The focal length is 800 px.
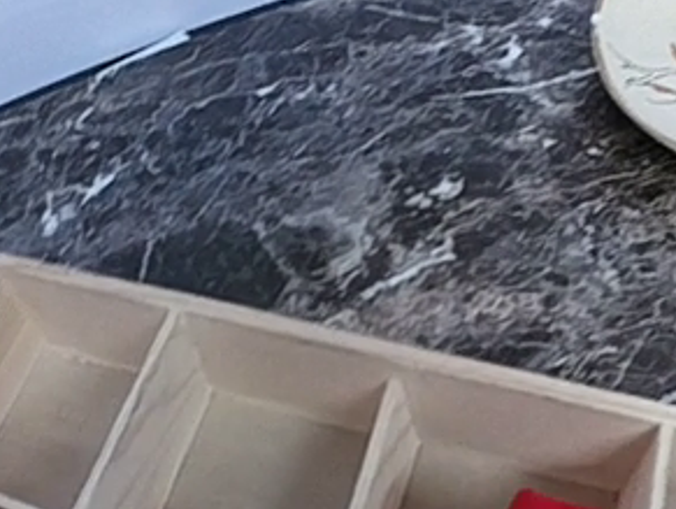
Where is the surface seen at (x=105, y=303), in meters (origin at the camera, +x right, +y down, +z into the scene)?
(-0.076, 0.015, 0.254)

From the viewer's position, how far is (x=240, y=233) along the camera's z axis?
13.16 inches

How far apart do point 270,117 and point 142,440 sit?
0.194 metres

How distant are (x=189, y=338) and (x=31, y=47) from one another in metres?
0.258

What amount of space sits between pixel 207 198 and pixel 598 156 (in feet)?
0.583

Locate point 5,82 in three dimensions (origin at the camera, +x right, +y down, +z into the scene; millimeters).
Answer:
(-191, -103, 430)

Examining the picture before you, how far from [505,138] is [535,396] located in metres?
0.174

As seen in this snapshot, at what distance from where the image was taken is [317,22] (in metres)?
0.431

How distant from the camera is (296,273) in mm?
319

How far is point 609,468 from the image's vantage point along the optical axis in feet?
0.775

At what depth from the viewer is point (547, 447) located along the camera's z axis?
239 mm

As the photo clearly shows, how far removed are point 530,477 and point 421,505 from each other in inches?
1.50

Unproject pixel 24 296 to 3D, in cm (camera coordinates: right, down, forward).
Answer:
(-11.2, 1.4, 27.1)

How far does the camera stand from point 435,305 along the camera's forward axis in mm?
305

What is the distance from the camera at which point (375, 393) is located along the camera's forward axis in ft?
0.805

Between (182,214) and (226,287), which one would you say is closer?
(226,287)

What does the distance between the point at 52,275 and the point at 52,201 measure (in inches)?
4.37

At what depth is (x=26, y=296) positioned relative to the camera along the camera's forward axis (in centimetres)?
27.1

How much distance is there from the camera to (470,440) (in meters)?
0.250

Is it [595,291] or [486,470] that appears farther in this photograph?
[595,291]

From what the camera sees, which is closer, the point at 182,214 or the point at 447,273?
the point at 447,273

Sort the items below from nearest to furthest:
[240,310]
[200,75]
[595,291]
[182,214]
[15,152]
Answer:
[240,310], [595,291], [182,214], [15,152], [200,75]

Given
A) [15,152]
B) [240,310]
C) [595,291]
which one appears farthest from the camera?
[15,152]
